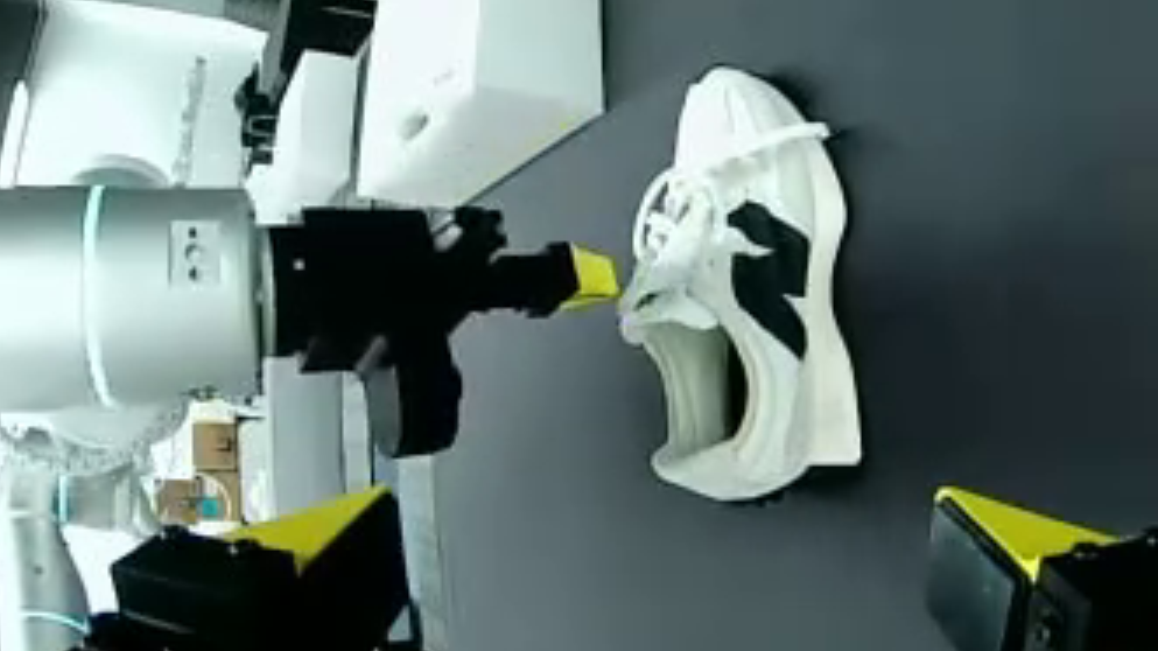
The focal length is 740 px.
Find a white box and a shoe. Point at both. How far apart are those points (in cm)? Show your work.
White box: at (488, 19), depth ≈ 63.3 cm
Shoe: at (736, 232), depth ≈ 44.2 cm
Gap in the image plane ≈ 28.2 cm
Depth gap = 63.3 - 44.2 = 19.1 cm
Straight-line distance = sqrt(gap in the image plane^2 + depth gap^2) = sqrt(28.2^2 + 19.1^2) = 34.1 cm
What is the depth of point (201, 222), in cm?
26.1
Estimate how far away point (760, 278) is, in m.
0.435
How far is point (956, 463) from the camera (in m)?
0.381
